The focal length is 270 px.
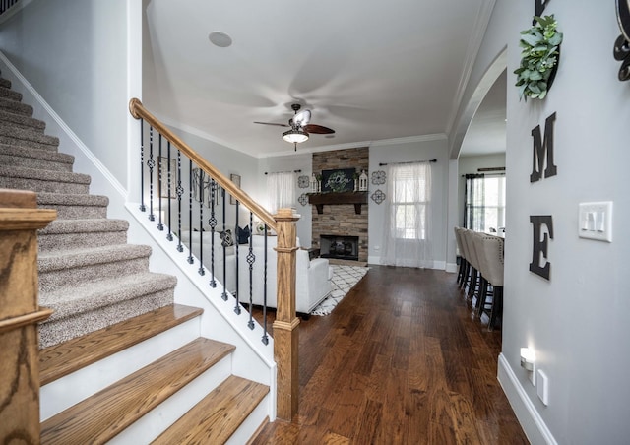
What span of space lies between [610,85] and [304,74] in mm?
3138

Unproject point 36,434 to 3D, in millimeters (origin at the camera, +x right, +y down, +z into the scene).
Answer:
(-548, 418, 526)

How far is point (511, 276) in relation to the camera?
5.80ft

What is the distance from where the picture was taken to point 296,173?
729cm

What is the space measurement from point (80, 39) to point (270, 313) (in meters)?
3.16

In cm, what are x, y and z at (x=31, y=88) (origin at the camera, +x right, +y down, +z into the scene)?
(-270, -128, 254)

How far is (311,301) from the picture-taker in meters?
3.11

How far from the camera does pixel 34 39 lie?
253cm

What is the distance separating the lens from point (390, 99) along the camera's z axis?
4137 millimetres

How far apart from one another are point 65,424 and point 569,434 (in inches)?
76.3

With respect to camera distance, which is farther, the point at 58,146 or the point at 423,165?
the point at 423,165

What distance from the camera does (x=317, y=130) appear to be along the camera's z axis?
13.8 feet

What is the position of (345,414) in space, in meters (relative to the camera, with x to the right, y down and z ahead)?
(0.18, 1.16, 1.61)

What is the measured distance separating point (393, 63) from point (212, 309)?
3269mm

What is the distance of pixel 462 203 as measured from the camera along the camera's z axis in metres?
7.49

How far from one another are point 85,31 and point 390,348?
3.75m

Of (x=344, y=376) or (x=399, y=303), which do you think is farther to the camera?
(x=399, y=303)

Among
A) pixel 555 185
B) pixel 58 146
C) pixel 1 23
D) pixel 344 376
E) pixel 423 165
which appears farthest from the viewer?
pixel 423 165

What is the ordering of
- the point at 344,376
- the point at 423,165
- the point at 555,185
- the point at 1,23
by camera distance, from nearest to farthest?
the point at 555,185, the point at 344,376, the point at 1,23, the point at 423,165

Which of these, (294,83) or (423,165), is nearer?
(294,83)

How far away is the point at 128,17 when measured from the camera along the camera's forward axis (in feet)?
6.59

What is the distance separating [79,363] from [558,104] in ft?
7.48

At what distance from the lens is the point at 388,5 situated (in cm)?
234
